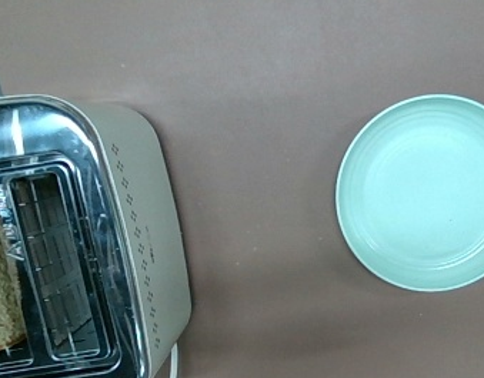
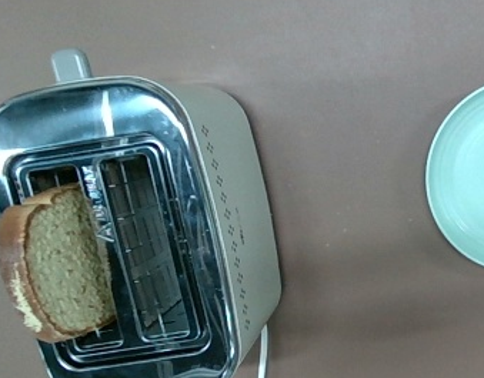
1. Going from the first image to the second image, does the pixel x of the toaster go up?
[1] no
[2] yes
2
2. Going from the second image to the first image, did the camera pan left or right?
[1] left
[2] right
2
